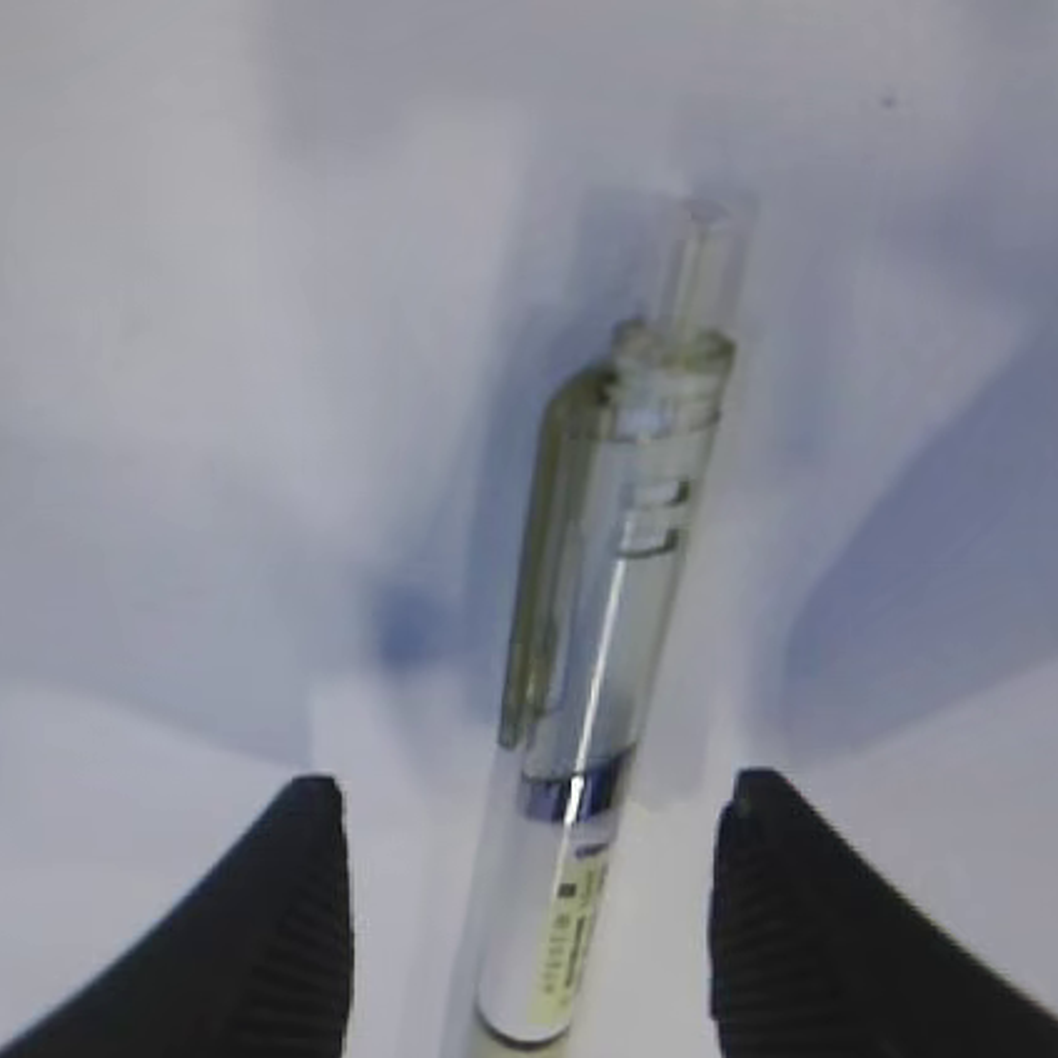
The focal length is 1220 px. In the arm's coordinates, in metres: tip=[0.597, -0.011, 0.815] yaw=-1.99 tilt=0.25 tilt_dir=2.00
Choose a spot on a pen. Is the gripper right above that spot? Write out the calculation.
Pen: at (627, 430)
Spot straight below the gripper: (535, 765)
Gap right in the image ≈ 0.007 m
Gap up in the image ≈ 0.037 m
Image right, in the arm's axes = (cos(yaw), sin(yaw)) = (cos(-1.99), sin(-1.99)) = (-0.407, -0.913)
Image up, in the arm's axes = (-sin(yaw), cos(yaw)) = (0.913, -0.407)
Move = gap right * image right + gap up * image up = 0.007 * (-0.407, -0.913) + 0.037 * (0.913, -0.407) = (0.031, -0.021) m
New position = tip + move = (0.597, -0.011) + (0.031, -0.021) = (0.628, -0.032) m
Distance to move = sqrt(0.031^2 + (-0.021)^2) = 0.037 m
Lined up (within 0.02 m)? 0.037 >= 0.02, so no
